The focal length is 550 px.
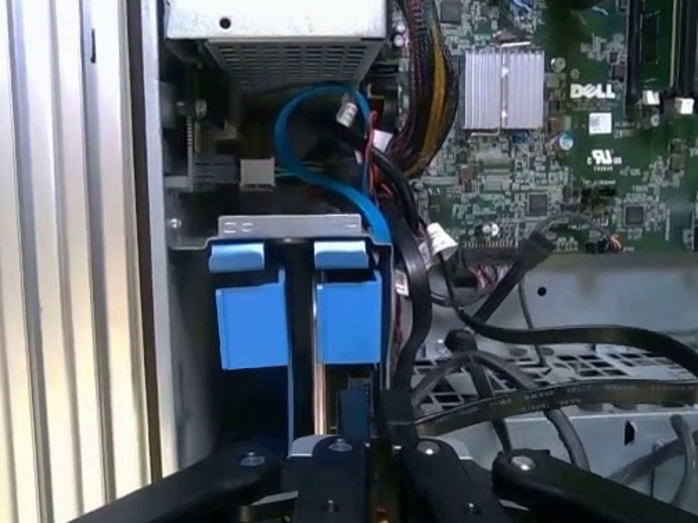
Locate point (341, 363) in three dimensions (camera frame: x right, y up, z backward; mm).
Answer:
(-3, -32, -176)

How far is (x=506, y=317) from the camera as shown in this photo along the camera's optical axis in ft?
1.09

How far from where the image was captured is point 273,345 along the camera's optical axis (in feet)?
0.56

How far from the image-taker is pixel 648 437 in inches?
9.84

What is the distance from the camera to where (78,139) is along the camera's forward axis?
0.998 ft

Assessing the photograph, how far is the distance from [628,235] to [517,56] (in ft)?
0.41

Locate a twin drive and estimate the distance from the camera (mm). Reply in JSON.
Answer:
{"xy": [251, 312], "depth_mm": 170}

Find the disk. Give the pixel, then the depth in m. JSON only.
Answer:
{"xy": [346, 312], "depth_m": 0.173}

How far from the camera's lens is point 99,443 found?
328 mm

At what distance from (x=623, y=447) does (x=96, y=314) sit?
0.935ft

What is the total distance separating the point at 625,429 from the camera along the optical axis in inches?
9.87

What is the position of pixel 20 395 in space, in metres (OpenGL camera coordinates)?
(-0.197, -0.080, -0.320)

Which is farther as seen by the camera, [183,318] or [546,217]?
[546,217]

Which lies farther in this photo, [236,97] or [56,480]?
[56,480]

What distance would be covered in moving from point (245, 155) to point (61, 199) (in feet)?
0.49

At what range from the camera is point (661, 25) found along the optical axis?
284 mm

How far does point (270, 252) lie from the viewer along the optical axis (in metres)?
0.17

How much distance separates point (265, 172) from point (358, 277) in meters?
0.07

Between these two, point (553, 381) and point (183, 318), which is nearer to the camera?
point (183, 318)
